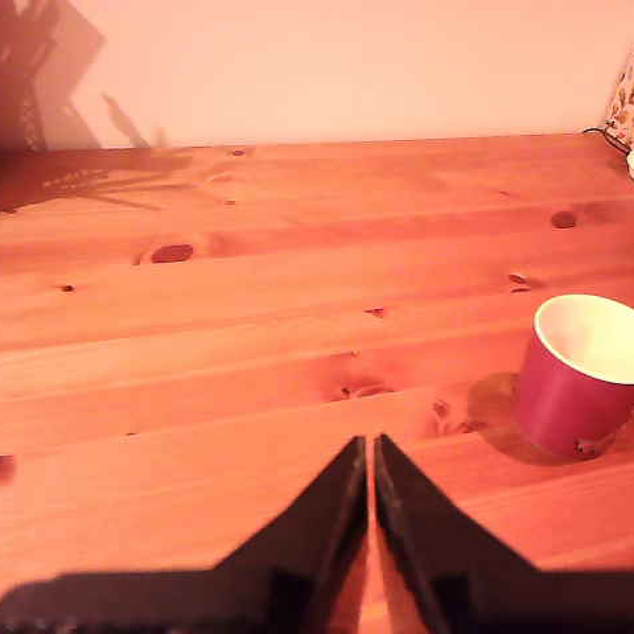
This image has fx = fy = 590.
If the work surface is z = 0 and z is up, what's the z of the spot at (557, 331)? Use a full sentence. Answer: Relative to the work surface, the height of the spot at (557, 331) is 7.1 centimeters.
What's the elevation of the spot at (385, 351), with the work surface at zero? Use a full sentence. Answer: Relative to the work surface, the height of the spot at (385, 351) is 0.0 centimeters.
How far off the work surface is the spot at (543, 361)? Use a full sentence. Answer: Measured up from the work surface, the spot at (543, 361) is at 8.2 centimeters.
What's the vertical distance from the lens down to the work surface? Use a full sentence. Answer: The lens's height over the work surface is 31.6 centimeters.
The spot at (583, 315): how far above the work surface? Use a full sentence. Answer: Measured up from the work surface, the spot at (583, 315) is at 8.1 centimeters.
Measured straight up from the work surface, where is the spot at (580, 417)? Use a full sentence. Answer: The spot at (580, 417) is 5.8 centimeters above the work surface.
